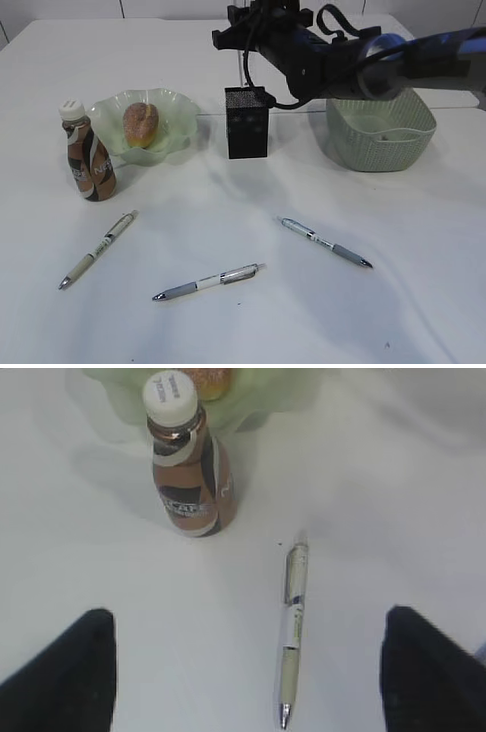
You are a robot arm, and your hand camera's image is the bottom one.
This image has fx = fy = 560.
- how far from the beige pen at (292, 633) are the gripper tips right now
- 12.0 in.
